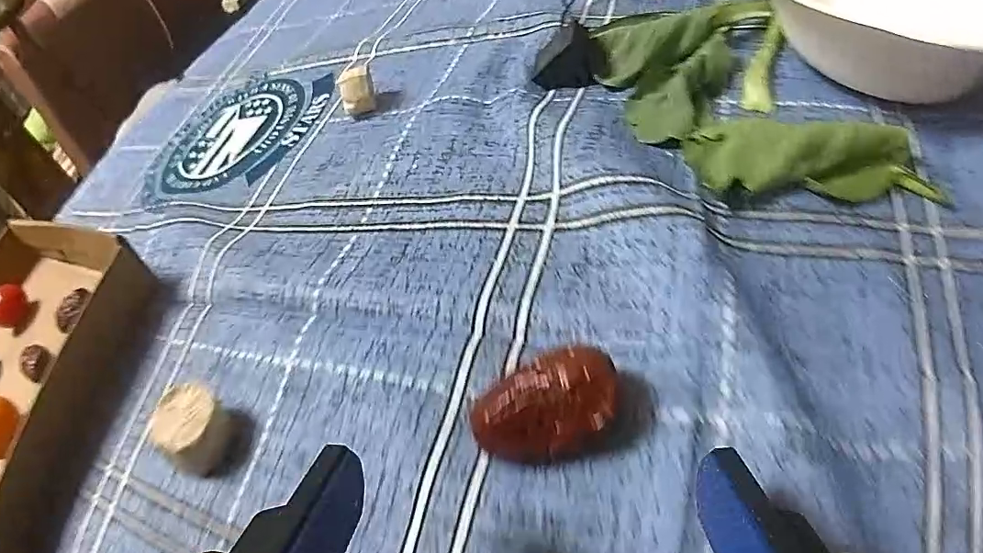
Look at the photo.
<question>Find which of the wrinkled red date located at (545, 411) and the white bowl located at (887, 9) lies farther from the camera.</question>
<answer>white bowl</answer>
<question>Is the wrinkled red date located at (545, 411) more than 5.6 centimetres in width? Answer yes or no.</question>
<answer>no</answer>
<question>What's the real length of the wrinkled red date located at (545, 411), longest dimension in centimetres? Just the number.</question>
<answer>4.2</answer>
